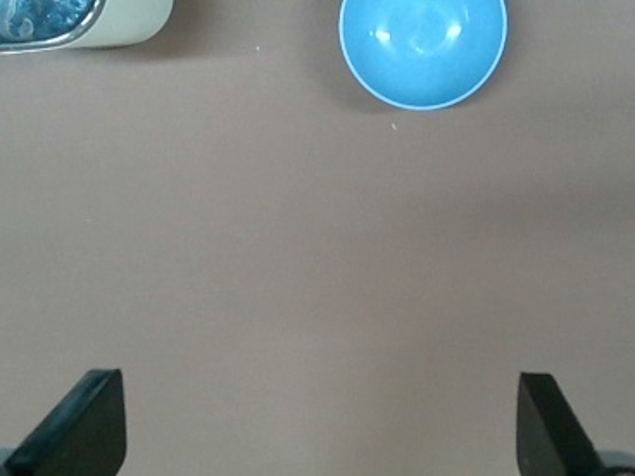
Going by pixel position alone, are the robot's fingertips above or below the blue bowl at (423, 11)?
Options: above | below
below

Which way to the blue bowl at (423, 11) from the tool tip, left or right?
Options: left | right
right

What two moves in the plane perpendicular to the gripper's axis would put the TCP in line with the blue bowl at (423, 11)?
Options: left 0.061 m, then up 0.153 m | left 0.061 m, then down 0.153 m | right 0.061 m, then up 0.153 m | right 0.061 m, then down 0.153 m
right 0.061 m, then up 0.153 m

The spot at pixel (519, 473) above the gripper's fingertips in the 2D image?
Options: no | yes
no

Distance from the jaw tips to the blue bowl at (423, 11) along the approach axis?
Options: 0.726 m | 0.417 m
0.417 m

